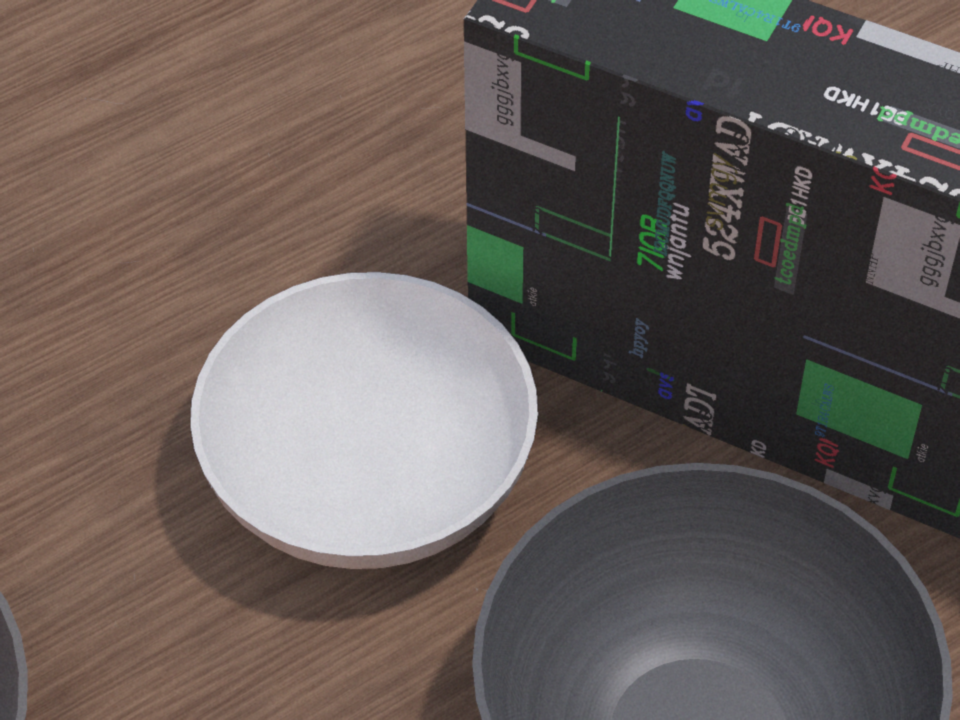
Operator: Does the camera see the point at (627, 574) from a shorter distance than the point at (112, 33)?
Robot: yes
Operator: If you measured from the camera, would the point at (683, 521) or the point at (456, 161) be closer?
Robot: the point at (683, 521)
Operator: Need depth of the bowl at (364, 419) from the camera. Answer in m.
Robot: approximately 0.906 metres
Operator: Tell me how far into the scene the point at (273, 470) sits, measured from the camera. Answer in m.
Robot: approximately 0.890 metres
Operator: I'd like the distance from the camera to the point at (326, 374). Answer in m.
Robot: approximately 0.912 metres
